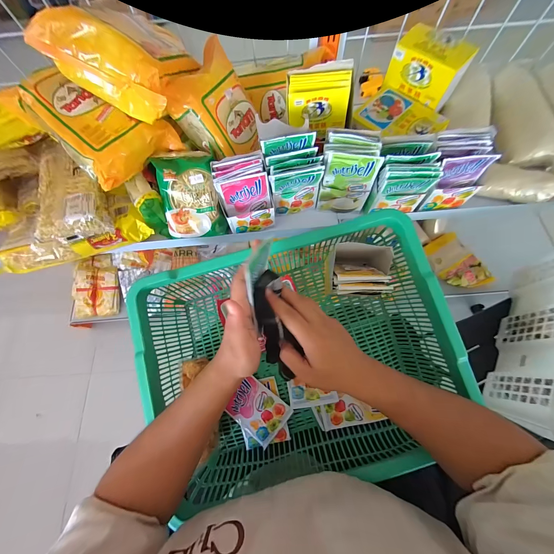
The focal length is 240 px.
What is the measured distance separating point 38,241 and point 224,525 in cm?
44.8

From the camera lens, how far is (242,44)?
436mm

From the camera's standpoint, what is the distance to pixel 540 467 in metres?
0.224

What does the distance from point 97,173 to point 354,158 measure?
37.1 centimetres

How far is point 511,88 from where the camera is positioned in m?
0.473

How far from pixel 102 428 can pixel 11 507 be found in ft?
3.466

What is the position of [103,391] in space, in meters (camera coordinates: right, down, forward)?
(-0.661, 0.436, 0.914)

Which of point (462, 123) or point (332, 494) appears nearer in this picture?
point (332, 494)

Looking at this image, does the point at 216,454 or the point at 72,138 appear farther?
the point at 216,454

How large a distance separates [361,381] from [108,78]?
0.486 meters

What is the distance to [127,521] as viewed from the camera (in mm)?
230

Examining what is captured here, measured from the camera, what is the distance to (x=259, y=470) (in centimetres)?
37.0

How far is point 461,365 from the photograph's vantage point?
323mm

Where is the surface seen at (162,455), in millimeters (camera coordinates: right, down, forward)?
(-128, 198, 266)

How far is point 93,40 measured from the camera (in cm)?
28.2

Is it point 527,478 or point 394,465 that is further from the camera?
point 394,465

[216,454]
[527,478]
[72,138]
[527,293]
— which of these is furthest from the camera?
[527,293]

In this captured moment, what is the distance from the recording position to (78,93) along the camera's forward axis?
0.340m

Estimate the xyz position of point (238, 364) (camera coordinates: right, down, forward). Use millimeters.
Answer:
(-41, 94, 256)

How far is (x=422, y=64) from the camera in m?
0.403

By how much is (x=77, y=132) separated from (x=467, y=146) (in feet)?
1.883

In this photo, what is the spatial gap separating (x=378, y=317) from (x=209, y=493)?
0.381 m

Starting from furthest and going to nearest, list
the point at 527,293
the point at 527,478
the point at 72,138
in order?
the point at 527,293
the point at 72,138
the point at 527,478
